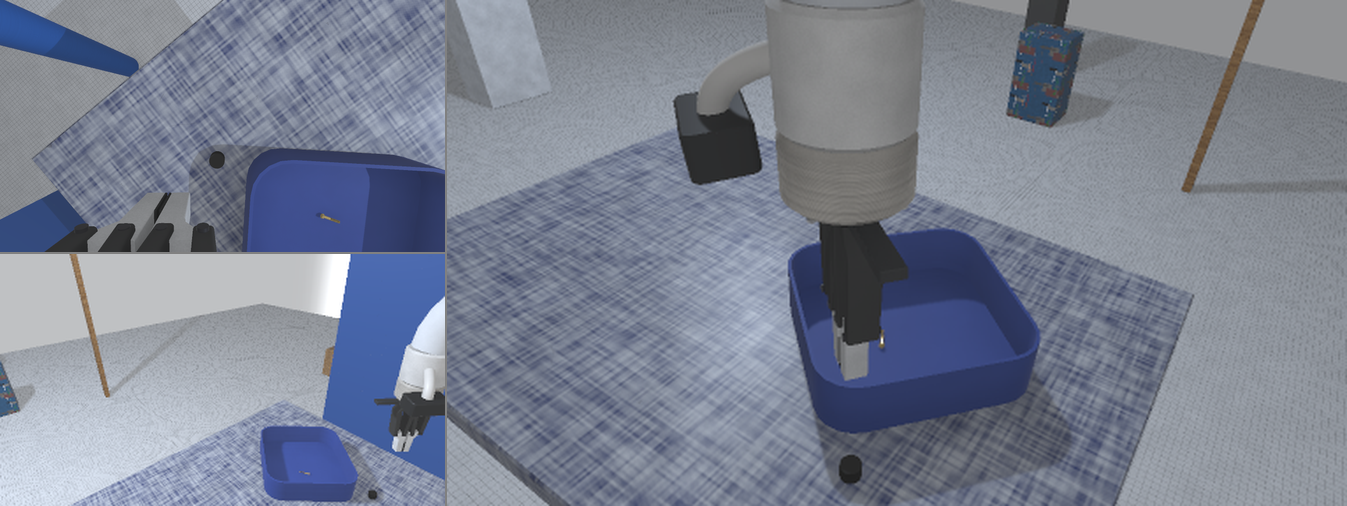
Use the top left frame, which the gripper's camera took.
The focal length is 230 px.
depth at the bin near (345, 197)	10.1 inches
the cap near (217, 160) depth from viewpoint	9.7 inches
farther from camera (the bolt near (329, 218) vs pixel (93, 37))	Pixel (93, 37)
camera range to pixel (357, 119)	9.8 inches
